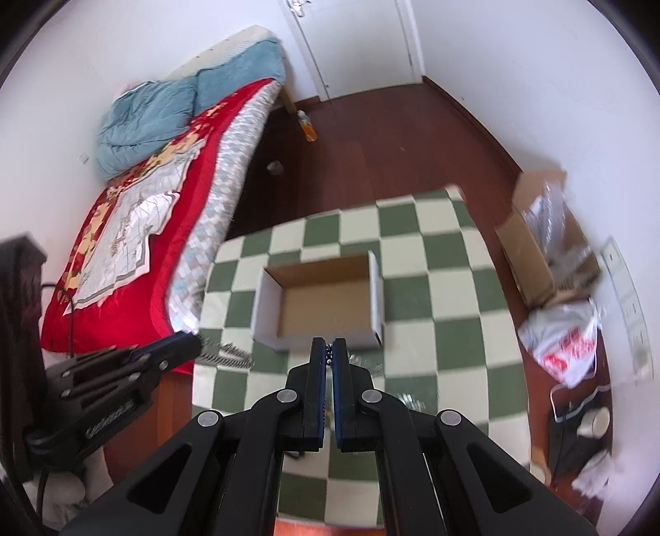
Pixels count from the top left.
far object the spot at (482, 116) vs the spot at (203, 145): The spot at (482, 116)
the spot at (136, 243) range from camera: 67 cm
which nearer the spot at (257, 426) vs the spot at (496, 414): The spot at (257, 426)
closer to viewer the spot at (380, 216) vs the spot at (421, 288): The spot at (421, 288)
